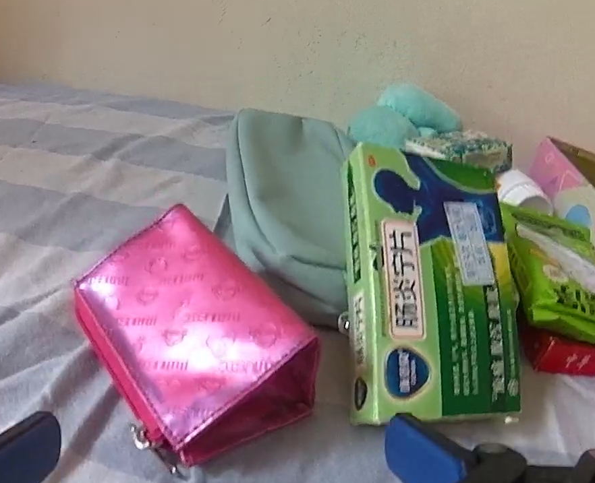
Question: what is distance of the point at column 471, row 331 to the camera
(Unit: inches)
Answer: Roughly 8.3 in from the viewpoint.

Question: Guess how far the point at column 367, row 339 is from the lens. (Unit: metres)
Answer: 0.202 m, roughly.

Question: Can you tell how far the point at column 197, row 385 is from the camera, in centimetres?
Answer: Roughly 17.3 cm from the viewpoint.

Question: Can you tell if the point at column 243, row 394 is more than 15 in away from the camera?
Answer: No

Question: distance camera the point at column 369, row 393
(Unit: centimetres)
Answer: Around 19.4 cm.

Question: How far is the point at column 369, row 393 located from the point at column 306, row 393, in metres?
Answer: Roughly 0.026 m in a straight line.

